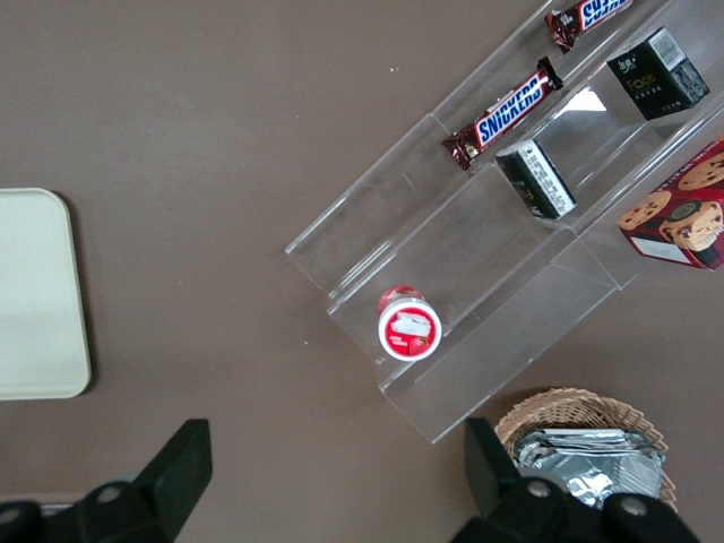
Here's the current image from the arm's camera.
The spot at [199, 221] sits 20.9 in from the camera.
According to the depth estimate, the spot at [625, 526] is 3.4 in from the camera.
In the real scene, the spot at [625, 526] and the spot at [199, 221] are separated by 20.7 in, point to point.
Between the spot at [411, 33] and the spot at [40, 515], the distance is 21.1 in.
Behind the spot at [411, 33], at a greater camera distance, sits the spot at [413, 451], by 3.2 in.
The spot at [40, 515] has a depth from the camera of 3.8 in.
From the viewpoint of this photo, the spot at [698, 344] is 22.0 in away.
